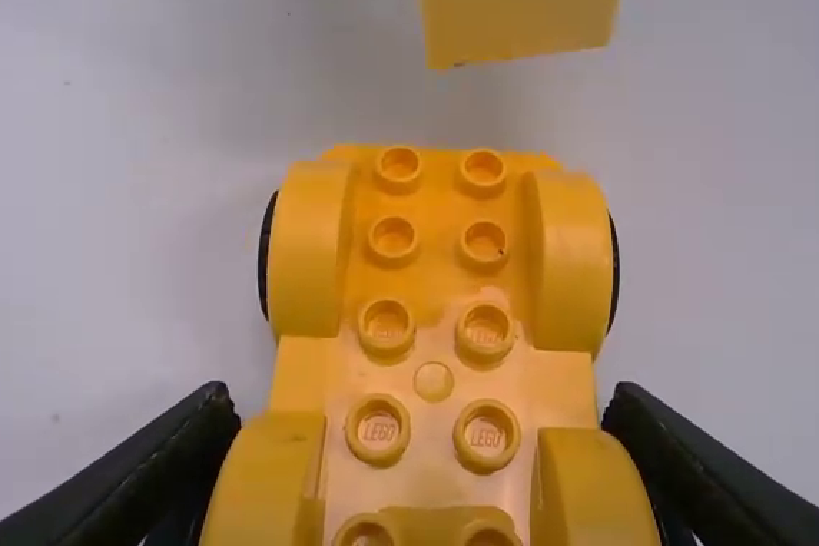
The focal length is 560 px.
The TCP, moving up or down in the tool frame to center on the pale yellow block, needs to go 6 cm up.
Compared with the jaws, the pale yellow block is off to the right.
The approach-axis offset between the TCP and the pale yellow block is 2 cm.
